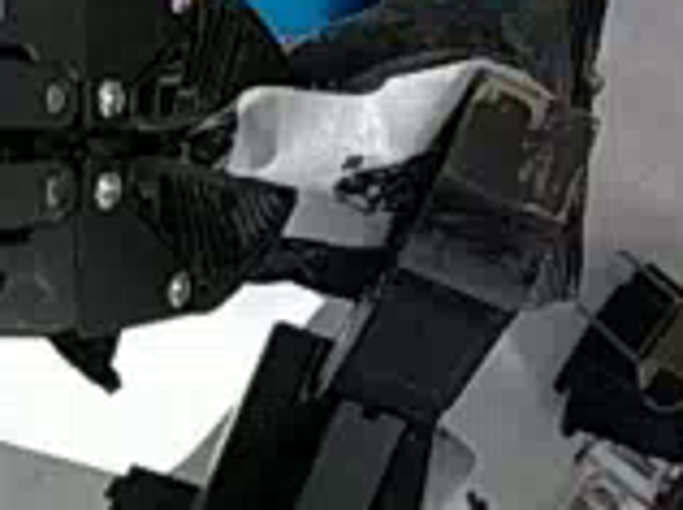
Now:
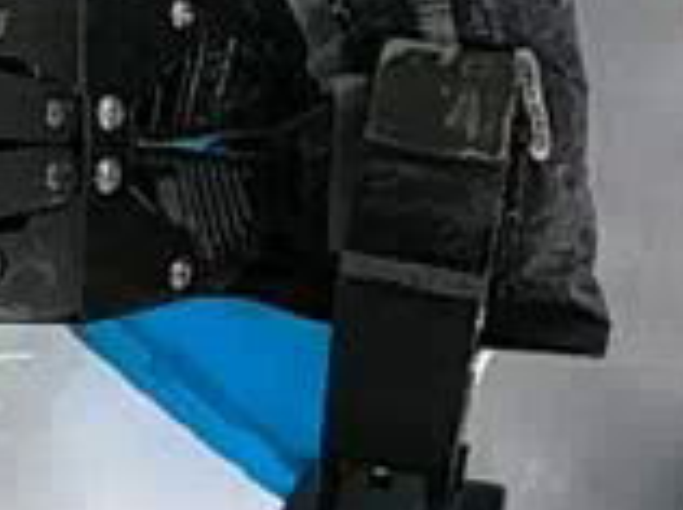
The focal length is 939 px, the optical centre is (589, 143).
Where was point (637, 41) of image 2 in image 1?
out of view
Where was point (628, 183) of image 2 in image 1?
out of view
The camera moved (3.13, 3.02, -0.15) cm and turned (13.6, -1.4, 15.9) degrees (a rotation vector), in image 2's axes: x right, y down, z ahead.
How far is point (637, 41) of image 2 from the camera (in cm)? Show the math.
Match in image 1: out of view, so can't triangulate
Depth ≈ 290.0 cm
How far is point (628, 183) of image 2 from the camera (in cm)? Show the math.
Match in image 1: out of view, so can't triangulate
Depth ≈ 307.1 cm
